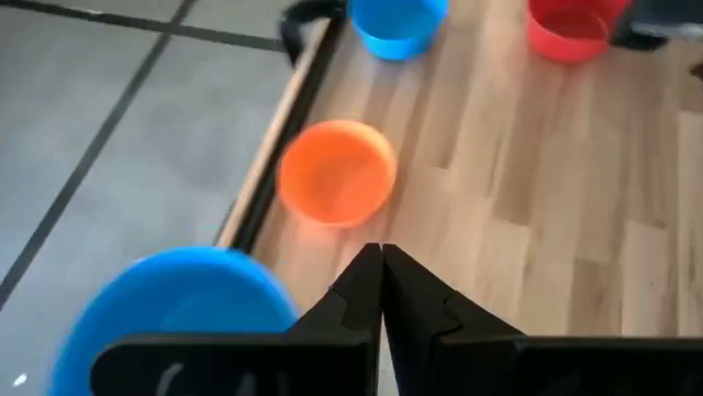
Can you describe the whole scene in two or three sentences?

A blurry close view shows a wood-patterned tabletop with an orange cup or bowl near its edge, and a blue and a red container farther away. A larger blue bowl is at the lower left, and black gripper fingers reach in from the bottom. Grey floor tiles with dark lines are visible beyond the table's edge.

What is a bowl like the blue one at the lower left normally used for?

It is normally used for holding food or other items.

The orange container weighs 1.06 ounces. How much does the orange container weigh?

The orange container weighs 1.06 ounces.

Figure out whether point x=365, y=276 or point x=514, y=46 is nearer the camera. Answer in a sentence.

Point x=365, y=276 is nearer.

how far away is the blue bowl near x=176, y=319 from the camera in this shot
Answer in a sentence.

The blue bowl near x=176, y=319 sits about 20.5cm away.

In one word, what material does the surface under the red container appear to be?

Wood

